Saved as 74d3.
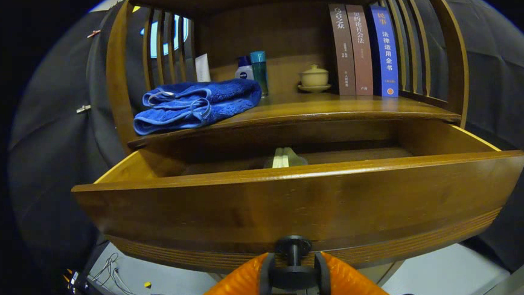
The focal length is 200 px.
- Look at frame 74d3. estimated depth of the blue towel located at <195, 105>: 25.5 centimetres.
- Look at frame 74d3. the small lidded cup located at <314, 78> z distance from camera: 43.0 centimetres.
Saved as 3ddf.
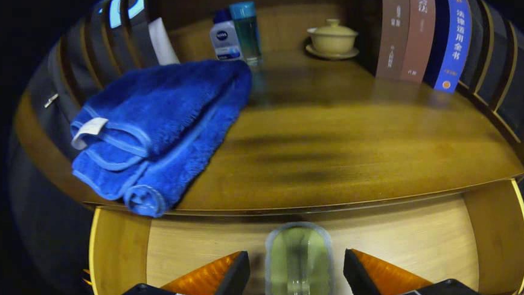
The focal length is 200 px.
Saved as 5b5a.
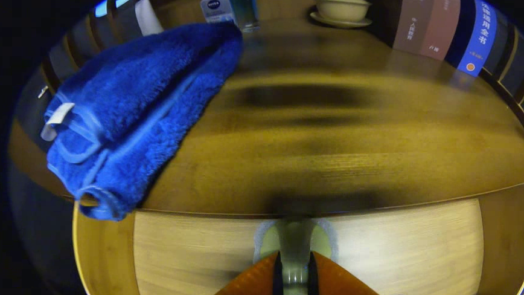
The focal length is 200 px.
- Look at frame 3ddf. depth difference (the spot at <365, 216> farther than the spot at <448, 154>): 9.1 centimetres.
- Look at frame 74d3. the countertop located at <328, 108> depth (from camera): 25.2 centimetres.
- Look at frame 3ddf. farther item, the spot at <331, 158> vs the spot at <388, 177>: The spot at <331, 158>.
